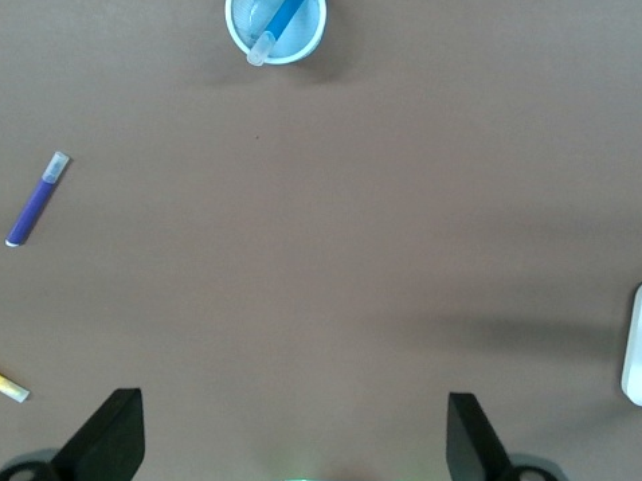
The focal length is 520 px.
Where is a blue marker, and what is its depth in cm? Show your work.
Location: (31, 211)
Edges: (11, 246), (64, 154)
Size in pixels = √((64 - 11)² + (246 - 154)²) = 106 px
Real size ≈ 13.1 cm
Distance = focal length × real size / size in pixels = 520 × 13.1 / 106 = 64.3 cm
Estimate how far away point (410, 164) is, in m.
0.59
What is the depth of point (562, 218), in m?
0.60
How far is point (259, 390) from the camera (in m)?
0.67
